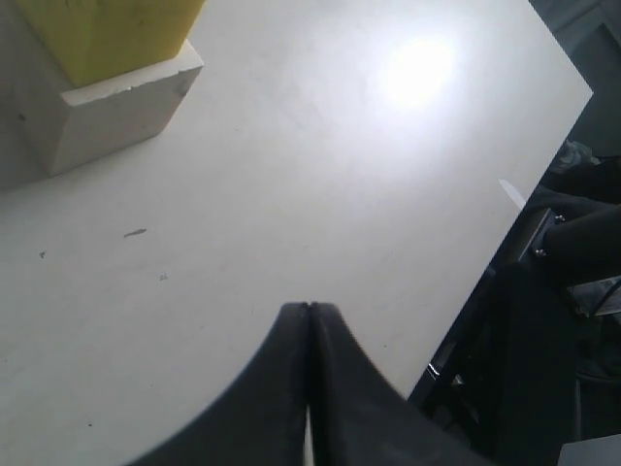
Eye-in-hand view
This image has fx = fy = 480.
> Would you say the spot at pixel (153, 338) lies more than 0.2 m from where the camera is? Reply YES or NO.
YES
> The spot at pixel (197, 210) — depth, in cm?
about 32.6 cm
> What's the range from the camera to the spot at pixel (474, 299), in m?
about 0.467 m
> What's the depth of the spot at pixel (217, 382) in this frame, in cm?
about 29.3 cm
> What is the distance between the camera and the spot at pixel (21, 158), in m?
about 0.278 m
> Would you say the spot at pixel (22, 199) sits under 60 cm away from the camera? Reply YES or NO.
YES
